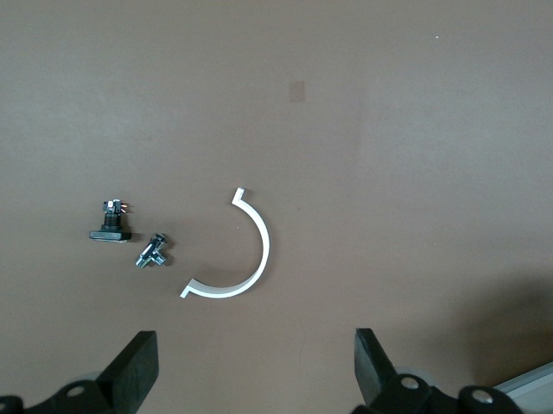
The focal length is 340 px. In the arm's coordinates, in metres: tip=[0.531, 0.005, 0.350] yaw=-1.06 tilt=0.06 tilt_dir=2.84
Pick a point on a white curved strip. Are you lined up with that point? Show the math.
White curved strip: pixel (206, 291)
Going straight down, the gripper lands at: (282, 221)
Gap right in the picture ≈ -0.121 m
Gap up in the picture ≈ -0.105 m
Picture right, in the arm's axes = (cos(yaw), sin(yaw)) = (cos(-1.06), sin(-1.06)) = (0.489, -0.872)
Picture up, in the arm's axes = (-sin(yaw), cos(yaw)) = (0.872, 0.489)
Move = gap right × picture right + gap up × picture up = -0.121 × (0.489, -0.872) + (-0.105) × (0.872, 0.489) = (-0.151, 0.054) m
Goal = tip + move = (0.531, 0.005) + (-0.151, 0.054) = (0.380, 0.059) m
Distance to move = √((-0.151)² + 0.054²) = 0.160 m
Lined up (within 0.02 m)? 0.160 ≥ 0.02, so no
